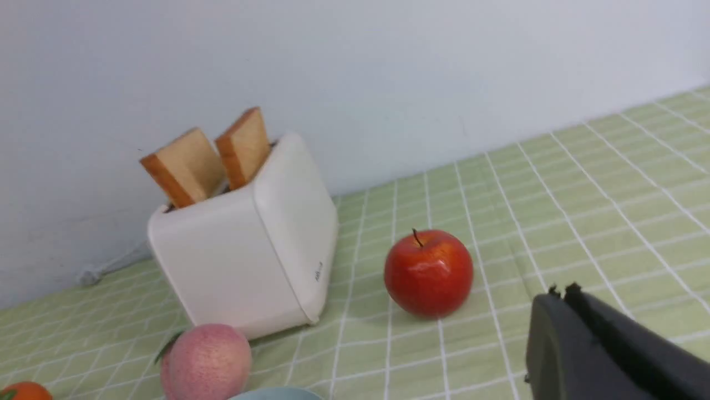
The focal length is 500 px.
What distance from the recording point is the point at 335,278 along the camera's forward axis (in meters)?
0.60

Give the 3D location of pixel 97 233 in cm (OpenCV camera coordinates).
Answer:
(-46.9, 4.2, 88.7)

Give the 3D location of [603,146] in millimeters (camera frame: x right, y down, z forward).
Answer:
(311, -81, 661)

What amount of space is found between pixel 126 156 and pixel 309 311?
1.638ft

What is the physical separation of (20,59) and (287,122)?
403 mm

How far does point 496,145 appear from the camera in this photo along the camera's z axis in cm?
78.2

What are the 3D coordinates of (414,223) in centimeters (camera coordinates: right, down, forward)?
(6.3, 1.9, 65.2)

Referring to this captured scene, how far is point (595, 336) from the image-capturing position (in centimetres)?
9.1

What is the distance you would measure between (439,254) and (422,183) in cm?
34.3

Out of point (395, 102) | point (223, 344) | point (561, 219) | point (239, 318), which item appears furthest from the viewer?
point (395, 102)

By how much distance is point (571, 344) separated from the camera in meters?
0.09

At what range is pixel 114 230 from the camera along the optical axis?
883 millimetres

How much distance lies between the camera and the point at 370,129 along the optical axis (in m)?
0.78

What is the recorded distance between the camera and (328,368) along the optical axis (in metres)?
0.45

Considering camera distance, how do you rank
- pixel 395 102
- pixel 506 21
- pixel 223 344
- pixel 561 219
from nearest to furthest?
pixel 223 344, pixel 561 219, pixel 506 21, pixel 395 102

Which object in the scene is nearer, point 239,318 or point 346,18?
point 239,318

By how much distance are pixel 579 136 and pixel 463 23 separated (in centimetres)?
23.0

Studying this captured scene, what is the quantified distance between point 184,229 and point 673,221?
0.45 metres

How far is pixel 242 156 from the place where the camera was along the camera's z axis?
1.599ft

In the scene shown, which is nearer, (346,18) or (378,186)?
(346,18)

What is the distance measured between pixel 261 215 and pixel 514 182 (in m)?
0.36

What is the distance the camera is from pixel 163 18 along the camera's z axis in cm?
71.4

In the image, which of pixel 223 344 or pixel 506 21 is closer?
pixel 223 344
